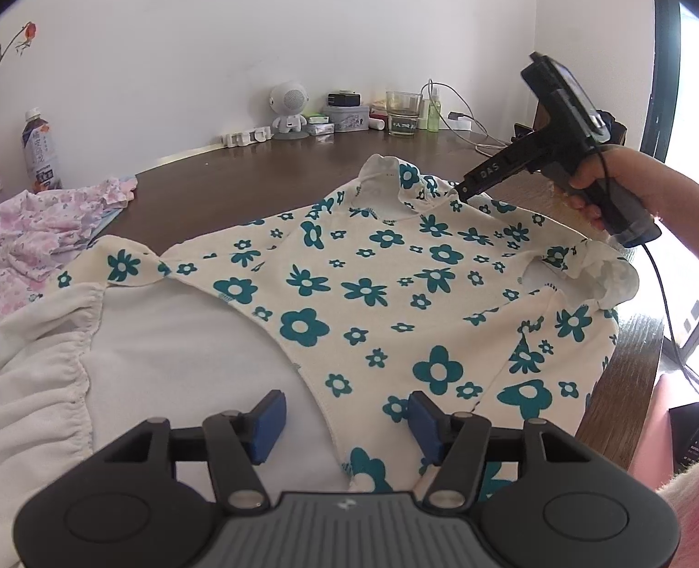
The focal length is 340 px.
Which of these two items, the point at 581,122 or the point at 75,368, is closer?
the point at 75,368

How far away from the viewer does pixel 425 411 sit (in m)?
0.117

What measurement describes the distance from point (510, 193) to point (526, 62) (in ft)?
4.302

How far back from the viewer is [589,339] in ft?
0.586

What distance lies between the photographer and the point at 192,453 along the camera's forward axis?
8.3cm

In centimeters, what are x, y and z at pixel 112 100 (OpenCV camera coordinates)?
(-44.9, -36.9, 46.5)

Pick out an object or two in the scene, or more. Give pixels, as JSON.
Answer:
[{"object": "crumpled pink floral garment", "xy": [36, 234]}]

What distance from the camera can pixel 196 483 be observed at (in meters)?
0.118

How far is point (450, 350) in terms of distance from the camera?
18.8 cm

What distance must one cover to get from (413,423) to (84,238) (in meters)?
0.394

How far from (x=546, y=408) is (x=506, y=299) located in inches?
4.24

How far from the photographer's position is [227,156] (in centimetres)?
58.9

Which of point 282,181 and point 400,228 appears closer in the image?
point 400,228

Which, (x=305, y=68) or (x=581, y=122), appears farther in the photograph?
(x=305, y=68)

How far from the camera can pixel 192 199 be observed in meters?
0.409

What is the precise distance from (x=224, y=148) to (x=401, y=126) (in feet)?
1.323

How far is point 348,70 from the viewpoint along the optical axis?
769mm

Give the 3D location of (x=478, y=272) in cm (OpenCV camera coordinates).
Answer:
(10.4, -1.1, 26.2)
